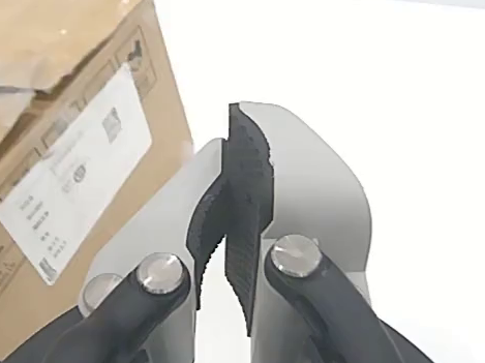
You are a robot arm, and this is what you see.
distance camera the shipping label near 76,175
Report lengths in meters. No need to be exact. Roughly 0.30 m
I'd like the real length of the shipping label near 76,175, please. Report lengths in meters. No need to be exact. Roughly 0.12 m
